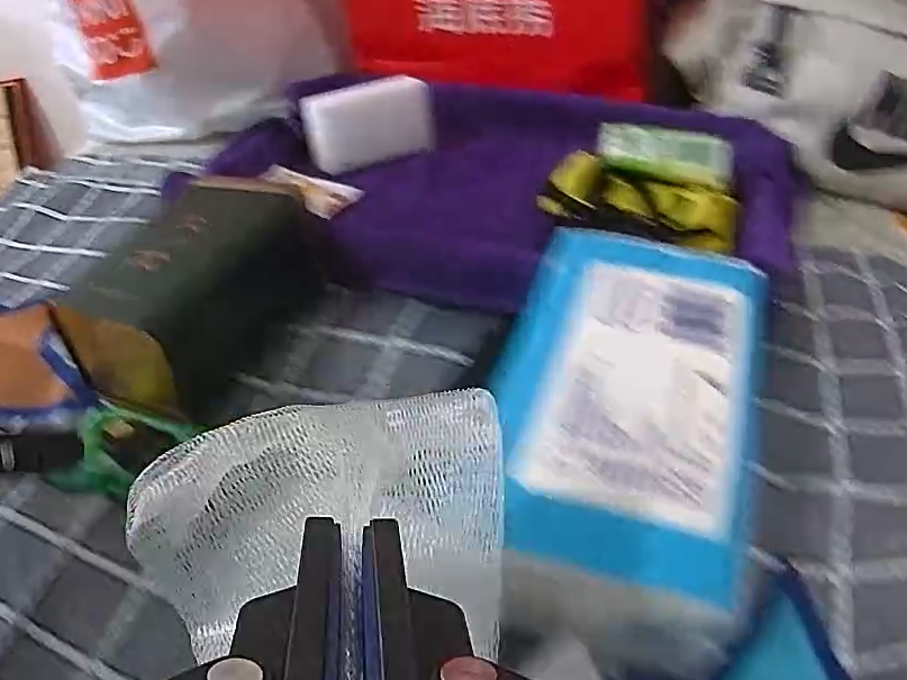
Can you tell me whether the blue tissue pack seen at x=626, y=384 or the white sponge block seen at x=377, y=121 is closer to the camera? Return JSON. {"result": "blue tissue pack"}
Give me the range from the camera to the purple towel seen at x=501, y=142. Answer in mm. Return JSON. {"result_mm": 467}
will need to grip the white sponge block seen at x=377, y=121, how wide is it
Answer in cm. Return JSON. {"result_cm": 5.5}
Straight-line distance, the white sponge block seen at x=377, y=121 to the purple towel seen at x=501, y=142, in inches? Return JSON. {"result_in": 3.6}
